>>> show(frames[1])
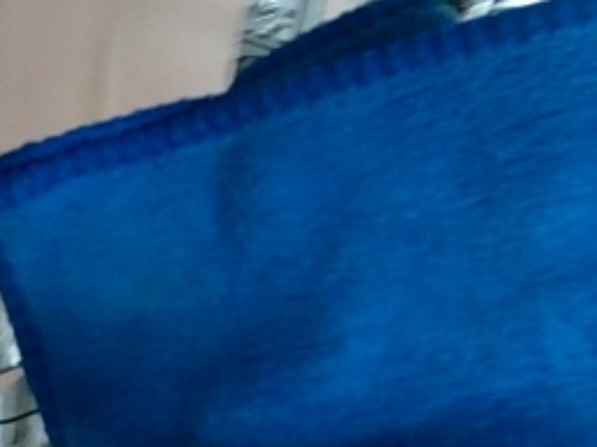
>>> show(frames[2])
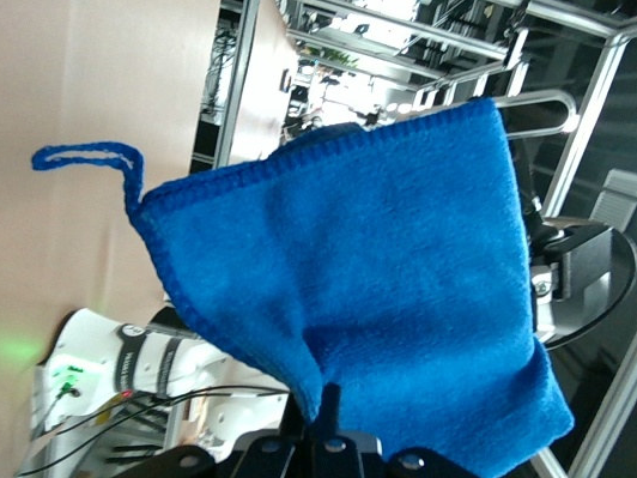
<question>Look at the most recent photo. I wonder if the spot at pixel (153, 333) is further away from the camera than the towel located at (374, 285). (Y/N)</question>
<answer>Y</answer>
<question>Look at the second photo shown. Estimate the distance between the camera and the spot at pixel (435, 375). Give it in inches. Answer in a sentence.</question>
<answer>Seen from the camera, the spot at pixel (435, 375) lies at a depth of 7.7 inches.</answer>
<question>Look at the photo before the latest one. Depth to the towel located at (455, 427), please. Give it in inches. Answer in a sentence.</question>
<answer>The depth of the towel located at (455, 427) is 7.2 inches.</answer>
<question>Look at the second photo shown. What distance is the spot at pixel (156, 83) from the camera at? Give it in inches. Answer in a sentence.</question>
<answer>Along the camera's viewing axis, the spot at pixel (156, 83) is 41.5 inches out.</answer>
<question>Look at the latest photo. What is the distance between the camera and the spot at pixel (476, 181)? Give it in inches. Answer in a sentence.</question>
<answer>Measured from the camera, the spot at pixel (476, 181) is 7.8 inches away.</answer>
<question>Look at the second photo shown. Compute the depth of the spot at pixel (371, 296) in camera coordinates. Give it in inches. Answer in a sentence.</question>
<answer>The spot at pixel (371, 296) has a depth from the camera of 7.5 inches.</answer>
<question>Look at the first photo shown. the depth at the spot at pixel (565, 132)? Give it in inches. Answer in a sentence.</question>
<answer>The distance from the camera to the spot at pixel (565, 132) is 6.7 inches.</answer>
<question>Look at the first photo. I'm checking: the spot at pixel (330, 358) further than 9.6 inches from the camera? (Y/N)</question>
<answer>N</answer>
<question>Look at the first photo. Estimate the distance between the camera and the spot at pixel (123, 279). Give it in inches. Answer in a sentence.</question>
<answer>The depth at the spot at pixel (123, 279) is 6.9 inches.</answer>
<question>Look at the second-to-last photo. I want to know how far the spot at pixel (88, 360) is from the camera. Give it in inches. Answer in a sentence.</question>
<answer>The picture puts the spot at pixel (88, 360) at a depth of 7.0 inches.</answer>
